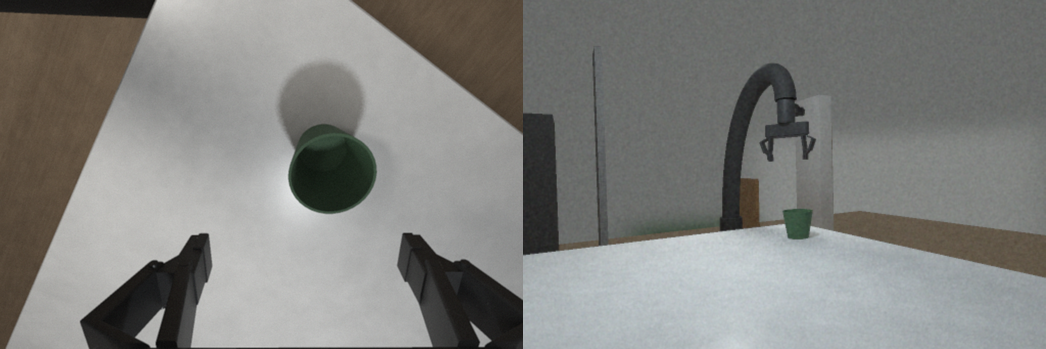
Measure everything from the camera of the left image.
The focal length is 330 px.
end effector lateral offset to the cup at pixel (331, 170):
Right: 49 mm
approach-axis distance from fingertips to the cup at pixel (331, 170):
228 mm
